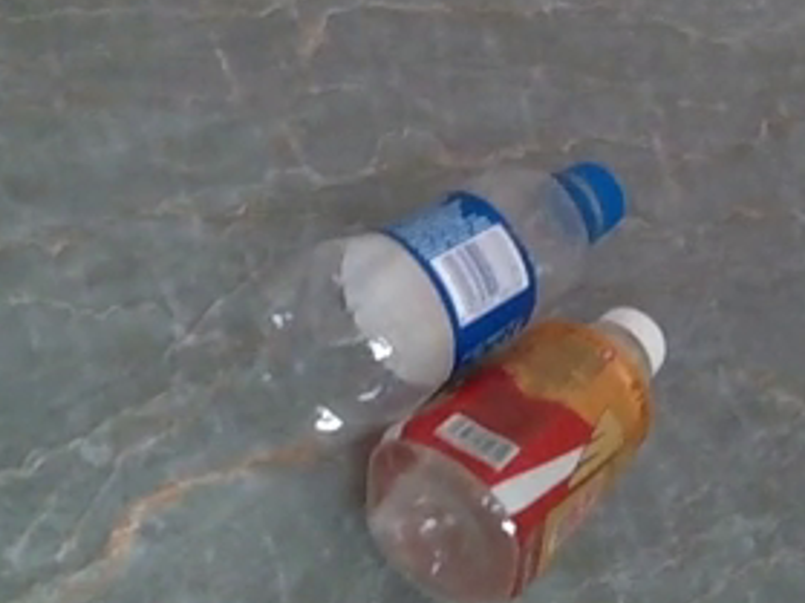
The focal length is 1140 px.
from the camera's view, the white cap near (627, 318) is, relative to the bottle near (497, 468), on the right.
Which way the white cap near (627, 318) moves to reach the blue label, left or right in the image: left.
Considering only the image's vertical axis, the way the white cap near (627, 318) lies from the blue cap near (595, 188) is down.
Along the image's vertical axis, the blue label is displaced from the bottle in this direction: up.
